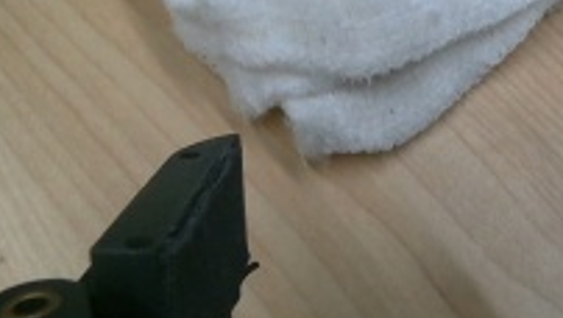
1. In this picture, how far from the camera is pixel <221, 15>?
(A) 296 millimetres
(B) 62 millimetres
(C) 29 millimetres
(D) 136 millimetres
D
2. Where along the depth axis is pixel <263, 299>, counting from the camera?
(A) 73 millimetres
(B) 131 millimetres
B
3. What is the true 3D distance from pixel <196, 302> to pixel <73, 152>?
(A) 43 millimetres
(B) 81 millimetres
B
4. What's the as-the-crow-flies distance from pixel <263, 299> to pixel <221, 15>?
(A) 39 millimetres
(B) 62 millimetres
B
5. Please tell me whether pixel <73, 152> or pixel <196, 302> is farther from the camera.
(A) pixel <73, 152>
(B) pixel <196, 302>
A
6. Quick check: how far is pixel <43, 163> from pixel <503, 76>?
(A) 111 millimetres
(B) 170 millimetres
A
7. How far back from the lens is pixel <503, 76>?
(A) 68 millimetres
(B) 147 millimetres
B
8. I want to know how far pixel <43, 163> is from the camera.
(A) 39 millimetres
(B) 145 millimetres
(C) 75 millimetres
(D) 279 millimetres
B
